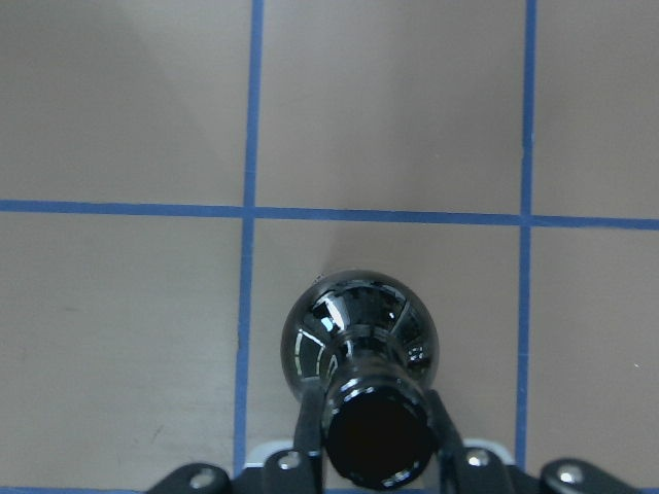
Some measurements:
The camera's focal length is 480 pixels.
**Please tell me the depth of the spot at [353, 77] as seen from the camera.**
41.6 centimetres

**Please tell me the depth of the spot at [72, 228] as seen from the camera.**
40.1 centimetres

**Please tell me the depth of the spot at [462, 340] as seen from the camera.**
41.6 centimetres

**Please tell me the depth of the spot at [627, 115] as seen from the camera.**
42.7 centimetres

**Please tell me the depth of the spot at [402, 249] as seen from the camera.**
41.5 centimetres

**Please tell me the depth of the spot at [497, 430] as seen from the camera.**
41.6 centimetres

